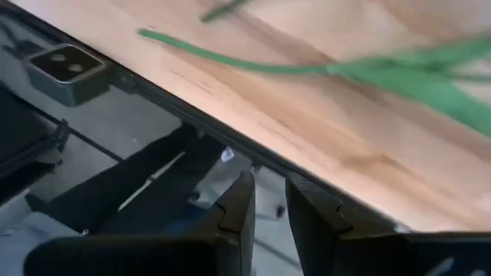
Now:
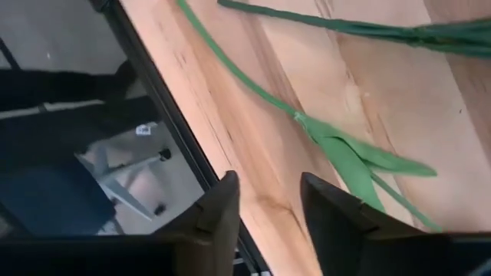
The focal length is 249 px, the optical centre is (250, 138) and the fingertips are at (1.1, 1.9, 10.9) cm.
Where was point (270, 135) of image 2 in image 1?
[318, 102]
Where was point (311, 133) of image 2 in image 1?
[357, 76]
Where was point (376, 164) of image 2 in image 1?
[450, 61]
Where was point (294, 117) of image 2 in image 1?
[329, 72]
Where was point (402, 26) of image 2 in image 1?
out of view
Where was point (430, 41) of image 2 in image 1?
out of view
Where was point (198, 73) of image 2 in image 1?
[226, 90]
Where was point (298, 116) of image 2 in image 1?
[332, 69]
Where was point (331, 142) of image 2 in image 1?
[382, 72]
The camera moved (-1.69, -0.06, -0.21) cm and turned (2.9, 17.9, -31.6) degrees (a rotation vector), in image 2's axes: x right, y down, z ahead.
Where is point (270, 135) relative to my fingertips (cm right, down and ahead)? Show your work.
Match in image 1: (318, 102)
Lens distortion: small
Corrected for the turn = (318, 102) rotated by (-2.9, -17.9, 31.6) degrees = (247, 134)
Parallax in x = 247 - 270 = -23 px
Pixels from centre = 247 - 250 = -3 px
Depth = (focal length × move right - pixels from centre × move ahead) / parallax = (249 × (-1.69) - (-3) × (-0.21)) / (-23) = (-420.81 - 0.63) / (-23) = -421.44 / (-23) = 18.3 cm
Right of the camera = (x - centre x) × depth / focal length = (270 - 250) × 18.3 / 249 = 1.5 cm
Down from the camera = (y - centre y) × depth / focal length = (135 - 138) × 18.3 / 249 = -0.2 cm
From the fingertips = (right, down, depth) - fingertips = (1.5, -0.2, 18.3) - (1.1, 1.9, 10.9) = (0.4, -2.1, 7.4) cm
If I closed now, would that point be between the fingertips? no
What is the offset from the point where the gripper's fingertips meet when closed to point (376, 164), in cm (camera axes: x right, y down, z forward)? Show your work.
Match in image 1: (450, 61)
Lens distortion: small
Corrected for the turn = (450, 61) rotated by (-2.9, -17.9, 31.6) degrees = (352, 163)
Parallax in x = 352 - 376 = -24 px
Pixels from centre = 352 - 250 = 102 px
Depth = (focal length × move right - pixels from centre × move ahead) / parallax = (249 × (-1.69) - 102 × (-0.21)) / (-24) = (-420.81 - (-21.42)) / (-24) = -399.39 / (-24) = 16.6 cm
Right of the camera = (x - centre x) × depth / focal length = (376 - 250) × 16.6 / 249 = 8.4 cm
Down from the camera = (y - centre y) × depth / focal length = (164 - 138) × 16.6 / 249 = 1.7 cm
From the fingertips = (right, down, depth) - fingertips = (8.4, 1.7, 16.6) - (1.1, 1.9, 10.9) = (7.3, -0.2, 5.7) cm
If I closed now, would that point be between the fingertips? no
